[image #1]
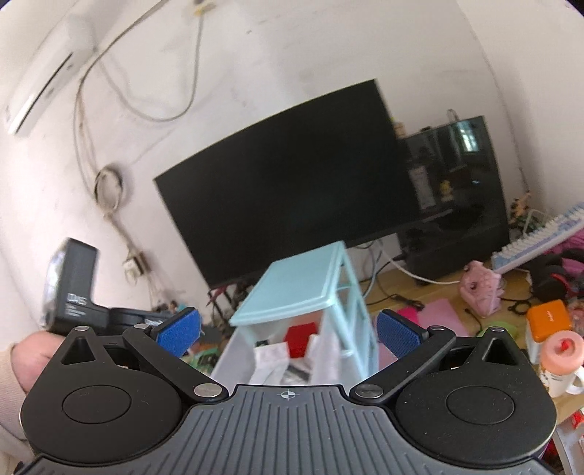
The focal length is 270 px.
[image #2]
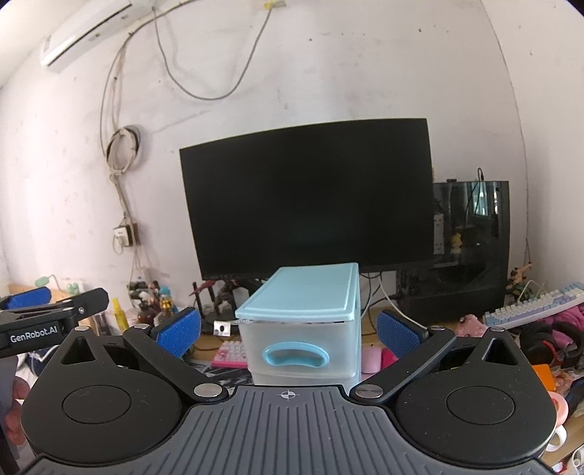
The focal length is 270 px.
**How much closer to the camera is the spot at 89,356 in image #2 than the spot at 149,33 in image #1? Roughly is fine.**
27 in

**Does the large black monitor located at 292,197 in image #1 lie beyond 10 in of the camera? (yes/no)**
yes

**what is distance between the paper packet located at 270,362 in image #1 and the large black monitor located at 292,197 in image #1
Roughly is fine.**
14 in

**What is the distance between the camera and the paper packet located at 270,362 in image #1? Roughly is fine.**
15 in

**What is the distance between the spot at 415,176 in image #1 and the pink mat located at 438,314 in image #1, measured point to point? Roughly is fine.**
15 in

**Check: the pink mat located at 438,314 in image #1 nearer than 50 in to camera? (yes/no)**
yes

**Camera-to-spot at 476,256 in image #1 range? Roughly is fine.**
28 in

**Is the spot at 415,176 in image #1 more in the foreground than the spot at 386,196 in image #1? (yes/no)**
no

